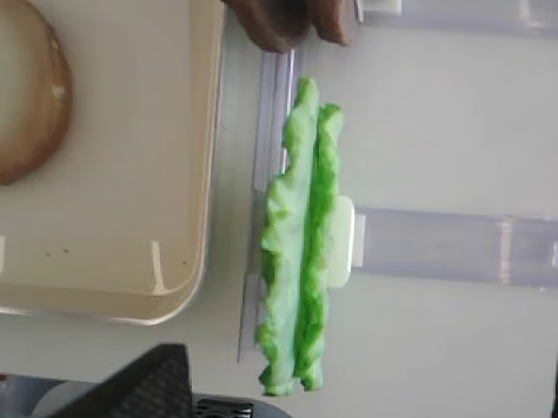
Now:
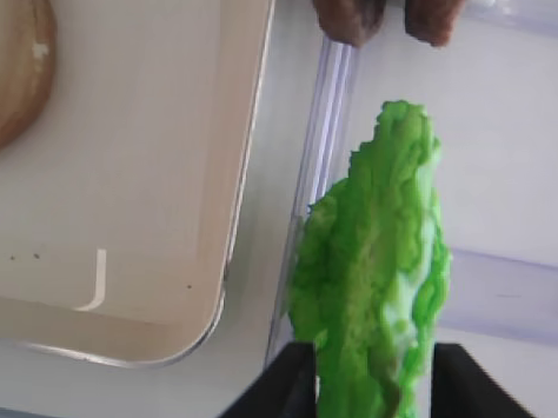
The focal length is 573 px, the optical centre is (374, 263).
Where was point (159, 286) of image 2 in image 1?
[162, 265]
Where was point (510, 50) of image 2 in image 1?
[420, 44]
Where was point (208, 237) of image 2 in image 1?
[196, 221]
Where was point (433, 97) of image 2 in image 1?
[363, 90]
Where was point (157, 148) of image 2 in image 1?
[151, 156]
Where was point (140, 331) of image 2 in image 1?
[149, 300]
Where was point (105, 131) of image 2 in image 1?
[111, 148]
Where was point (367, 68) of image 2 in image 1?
[308, 74]
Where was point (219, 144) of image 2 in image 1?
[198, 147]
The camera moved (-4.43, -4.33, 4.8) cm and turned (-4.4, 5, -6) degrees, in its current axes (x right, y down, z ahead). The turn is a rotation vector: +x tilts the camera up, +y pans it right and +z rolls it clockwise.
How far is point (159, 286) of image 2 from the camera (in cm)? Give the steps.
Same point in image 1: (162, 265)
Lens distortion: small
Without the rotation = (162, 265) rotated by (4.4, -5, 6) degrees = (105, 194)
Parallax in y = 194 - 286 = -92 px
Pixels from centre = 194 - 263 = -69 px
Depth = (focal length * move down - pixels from centre * move ahead) / parallax = (573 * (-4.33) - (-69) * 4.8) / (-92) = (-2481.09 - (-331.2)) / (-92) = -2149.89 / (-92) = 23.4 cm
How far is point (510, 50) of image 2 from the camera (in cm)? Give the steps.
Same point in image 1: (420, 44)
Lens distortion: small
Without the rotation = (420, 44) rotated by (4.4, -5, 6) degrees = (396, -3)
Parallax in x = 396 - 510 = -114 px
Pixels from centre = 396 - 374 = 22 px
Depth = (focal length * move right - pixels from centre * move ahead) / parallax = (573 * (-4.43) - 22 * 4.8) / (-114) = (-2538.39 - 105.6) / (-114) = -2643.99 / (-114) = 23.2 cm
